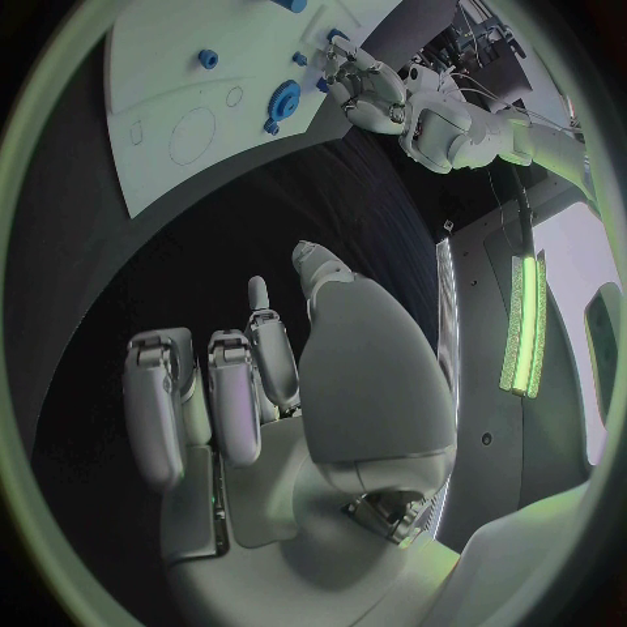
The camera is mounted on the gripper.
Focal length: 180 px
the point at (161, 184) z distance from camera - 14.9 cm.
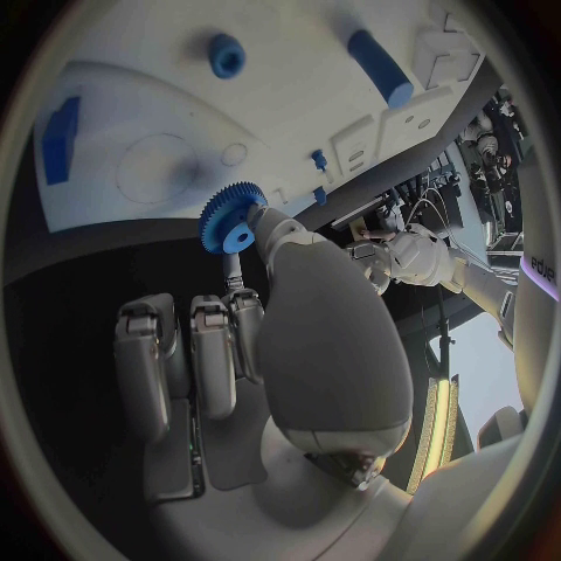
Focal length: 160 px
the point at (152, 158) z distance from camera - 7.5 cm.
